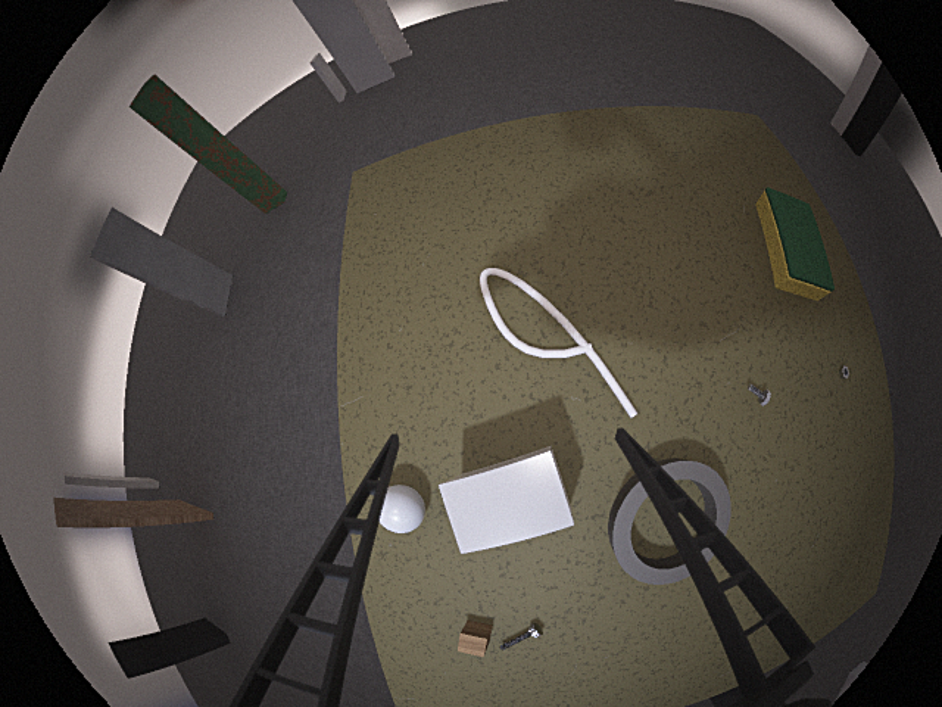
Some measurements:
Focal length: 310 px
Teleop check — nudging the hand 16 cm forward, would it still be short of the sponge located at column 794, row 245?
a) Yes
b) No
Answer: b)
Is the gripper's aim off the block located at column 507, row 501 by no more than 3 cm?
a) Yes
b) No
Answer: b)
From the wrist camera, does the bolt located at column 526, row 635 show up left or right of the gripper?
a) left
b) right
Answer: b)
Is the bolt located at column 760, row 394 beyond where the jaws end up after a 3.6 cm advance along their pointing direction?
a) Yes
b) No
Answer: a)
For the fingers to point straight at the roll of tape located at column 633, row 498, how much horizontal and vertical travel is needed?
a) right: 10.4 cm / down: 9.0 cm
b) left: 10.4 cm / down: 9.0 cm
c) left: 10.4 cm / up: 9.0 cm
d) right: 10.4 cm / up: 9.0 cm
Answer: a)
